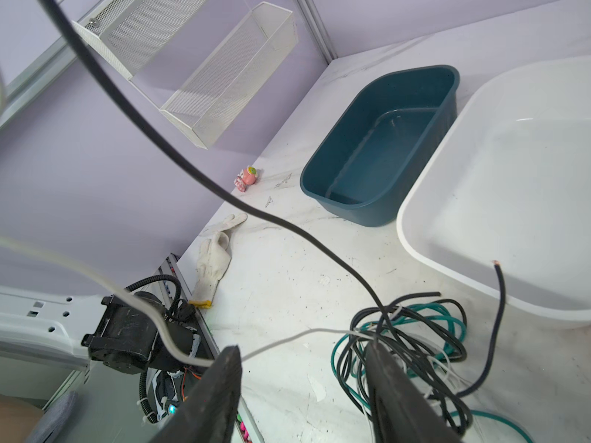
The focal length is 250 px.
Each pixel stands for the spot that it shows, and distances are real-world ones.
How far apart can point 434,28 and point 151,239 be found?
80.8 centimetres

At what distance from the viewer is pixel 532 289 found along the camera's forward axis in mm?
214

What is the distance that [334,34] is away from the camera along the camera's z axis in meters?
0.710

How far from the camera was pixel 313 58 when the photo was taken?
749 mm

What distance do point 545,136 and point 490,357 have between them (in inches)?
9.31

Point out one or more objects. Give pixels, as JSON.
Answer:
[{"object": "white wire", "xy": [284, 340]}]

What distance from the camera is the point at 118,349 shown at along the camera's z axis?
31.5cm

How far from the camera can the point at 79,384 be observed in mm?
583

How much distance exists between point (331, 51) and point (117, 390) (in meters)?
0.949

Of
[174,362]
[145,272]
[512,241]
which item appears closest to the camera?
[512,241]

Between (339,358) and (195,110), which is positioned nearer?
(339,358)

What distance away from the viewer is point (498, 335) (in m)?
0.214

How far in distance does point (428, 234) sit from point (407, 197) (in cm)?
5.7

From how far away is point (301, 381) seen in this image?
0.963ft

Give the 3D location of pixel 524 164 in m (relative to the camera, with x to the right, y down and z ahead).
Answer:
(0.255, -0.060, 0.269)

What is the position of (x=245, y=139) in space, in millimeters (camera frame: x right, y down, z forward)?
(-140, -218, 703)

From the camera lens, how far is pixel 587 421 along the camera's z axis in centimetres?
16.8

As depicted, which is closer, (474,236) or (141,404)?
(474,236)
